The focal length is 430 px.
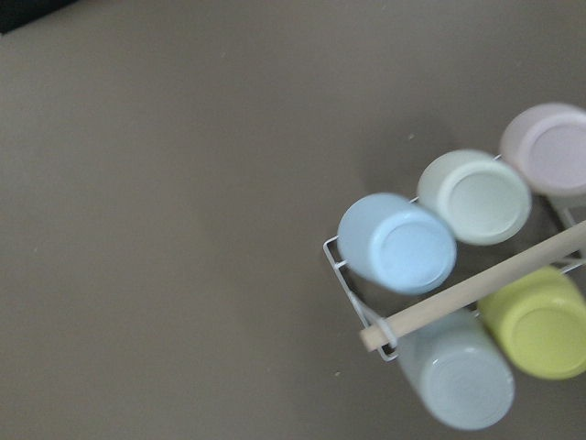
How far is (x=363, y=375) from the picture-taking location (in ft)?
1.39

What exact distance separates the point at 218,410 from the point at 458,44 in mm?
448

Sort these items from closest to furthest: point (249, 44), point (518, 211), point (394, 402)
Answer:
point (518, 211) → point (394, 402) → point (249, 44)

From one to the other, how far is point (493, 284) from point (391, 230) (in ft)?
0.22

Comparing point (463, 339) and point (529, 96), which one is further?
point (529, 96)

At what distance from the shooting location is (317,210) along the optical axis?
436mm

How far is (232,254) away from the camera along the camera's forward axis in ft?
1.43

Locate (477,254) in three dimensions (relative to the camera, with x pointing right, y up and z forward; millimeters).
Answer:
(184, -32, 427)

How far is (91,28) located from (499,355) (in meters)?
0.49

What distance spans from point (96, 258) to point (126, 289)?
45mm

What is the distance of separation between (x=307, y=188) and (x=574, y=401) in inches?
13.30

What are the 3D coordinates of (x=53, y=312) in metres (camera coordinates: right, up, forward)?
(-0.248, -0.093, 0.439)

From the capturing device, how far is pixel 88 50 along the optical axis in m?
0.46

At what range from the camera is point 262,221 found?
17.23 inches

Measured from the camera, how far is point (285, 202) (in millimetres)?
438

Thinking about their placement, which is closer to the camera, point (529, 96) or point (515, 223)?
point (515, 223)

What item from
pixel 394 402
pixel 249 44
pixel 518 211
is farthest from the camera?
pixel 249 44

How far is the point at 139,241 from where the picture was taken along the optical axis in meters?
0.44

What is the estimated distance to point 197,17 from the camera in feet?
1.50

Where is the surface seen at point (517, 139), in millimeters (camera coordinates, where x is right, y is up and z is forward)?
(152, 56, 288)

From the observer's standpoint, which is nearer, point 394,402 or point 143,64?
point 394,402

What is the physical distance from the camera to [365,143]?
1.441ft
